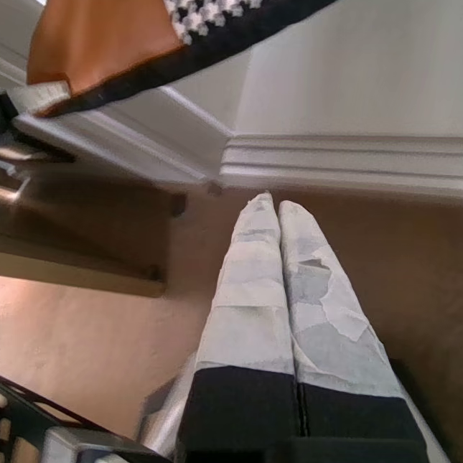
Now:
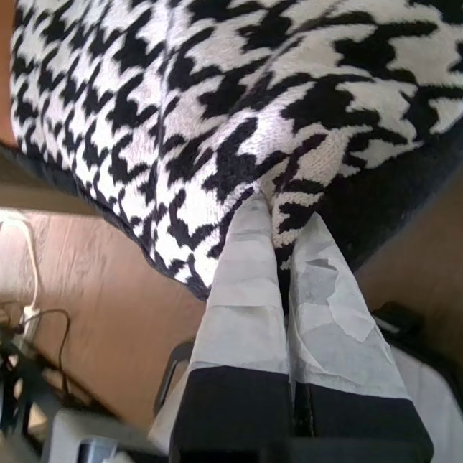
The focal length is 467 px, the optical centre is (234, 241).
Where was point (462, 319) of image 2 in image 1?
[399, 343]
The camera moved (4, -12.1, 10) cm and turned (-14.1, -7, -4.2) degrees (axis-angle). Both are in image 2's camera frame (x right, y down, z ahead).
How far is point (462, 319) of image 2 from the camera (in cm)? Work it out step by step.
Same point in image 1: (399, 343)
Lens distortion: small
Corrected for the turn = (399, 343) rotated by (14.1, 7, 4.2) degrees = (457, 243)
Disparity in y = 243 − 319 = -76 px
Pixels from centre = 243 − 241 = 2 px
Depth = (focal length × move down − pixels from centre × move ahead) ÷ disparity = (467 × (-12.1) − 2 × 10) ÷ (-76) = (-5650.7 − 20) ÷ (-76) = -5670.7 ÷ (-76) = 74.6 cm
